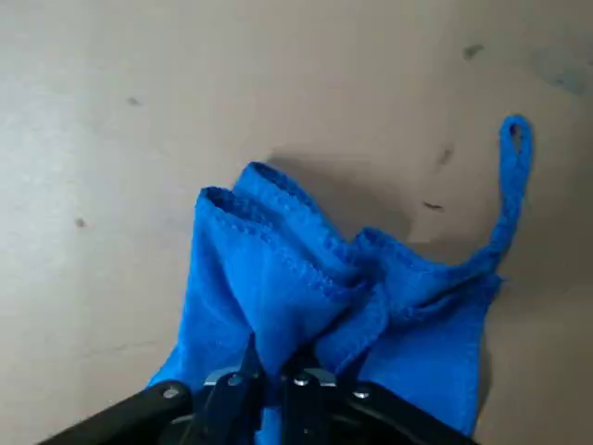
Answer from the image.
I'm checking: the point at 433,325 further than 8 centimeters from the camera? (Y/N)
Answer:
Y.
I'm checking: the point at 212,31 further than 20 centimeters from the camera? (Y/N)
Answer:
N.
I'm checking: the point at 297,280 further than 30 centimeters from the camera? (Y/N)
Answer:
N.
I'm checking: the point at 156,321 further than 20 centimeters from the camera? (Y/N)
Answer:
N.
